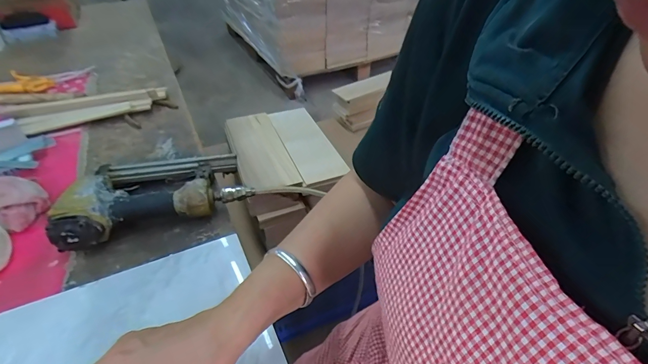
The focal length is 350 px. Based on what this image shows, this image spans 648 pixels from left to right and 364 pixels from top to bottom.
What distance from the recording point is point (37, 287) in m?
0.434

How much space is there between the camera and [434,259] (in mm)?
185

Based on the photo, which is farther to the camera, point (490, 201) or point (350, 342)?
point (350, 342)

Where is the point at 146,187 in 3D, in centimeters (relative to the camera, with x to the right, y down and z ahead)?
(-27.1, 0.8, 53.1)

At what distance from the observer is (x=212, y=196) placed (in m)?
0.495

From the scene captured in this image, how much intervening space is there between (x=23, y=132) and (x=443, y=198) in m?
0.767

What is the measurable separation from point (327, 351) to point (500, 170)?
0.374 meters

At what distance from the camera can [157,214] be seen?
0.487 m

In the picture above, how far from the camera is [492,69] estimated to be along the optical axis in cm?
16.1

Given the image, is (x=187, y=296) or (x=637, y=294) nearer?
(x=637, y=294)

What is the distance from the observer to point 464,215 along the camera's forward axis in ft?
0.578

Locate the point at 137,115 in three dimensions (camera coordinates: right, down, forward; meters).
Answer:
(-0.378, -0.135, 0.702)

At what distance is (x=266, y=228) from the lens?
0.736 m

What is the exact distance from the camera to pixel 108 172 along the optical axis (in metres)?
0.538

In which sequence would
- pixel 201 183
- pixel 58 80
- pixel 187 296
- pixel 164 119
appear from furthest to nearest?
1. pixel 58 80
2. pixel 164 119
3. pixel 201 183
4. pixel 187 296

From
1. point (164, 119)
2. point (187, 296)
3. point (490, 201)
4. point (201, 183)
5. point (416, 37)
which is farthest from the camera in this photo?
point (164, 119)

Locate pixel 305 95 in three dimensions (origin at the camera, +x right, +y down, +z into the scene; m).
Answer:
(-0.113, -0.532, 2.134)

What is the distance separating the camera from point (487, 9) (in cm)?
18.1

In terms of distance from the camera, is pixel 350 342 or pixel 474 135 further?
pixel 350 342

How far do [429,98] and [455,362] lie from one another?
15.2cm

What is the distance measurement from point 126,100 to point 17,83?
0.286 metres

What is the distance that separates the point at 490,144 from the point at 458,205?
0.034 meters

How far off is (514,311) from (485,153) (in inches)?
2.96
